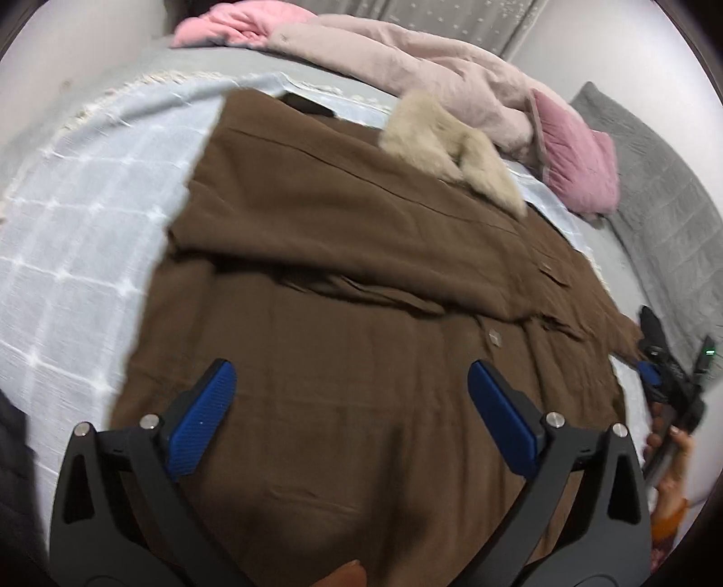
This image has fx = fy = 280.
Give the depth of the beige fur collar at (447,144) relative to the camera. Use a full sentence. The photo places the beige fur collar at (447,144) at a depth of 13.6 in.
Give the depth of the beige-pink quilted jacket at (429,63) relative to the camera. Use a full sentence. The photo places the beige-pink quilted jacket at (429,63) at a depth of 20.5 in.
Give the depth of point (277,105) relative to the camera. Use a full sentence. The photo places point (277,105) at a depth of 8.4 in.
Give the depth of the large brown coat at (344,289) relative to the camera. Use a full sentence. The photo places the large brown coat at (344,289) at a depth of 6.8 in.
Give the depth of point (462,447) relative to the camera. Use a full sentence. The photo places point (462,447) at a depth of 5.8 in.
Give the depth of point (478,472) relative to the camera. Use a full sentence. The photo places point (478,472) at a depth of 5.5 in.
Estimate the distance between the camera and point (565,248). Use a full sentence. The camera is separated from point (565,248) by 14.0 in.
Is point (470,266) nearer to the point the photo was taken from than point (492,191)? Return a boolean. True
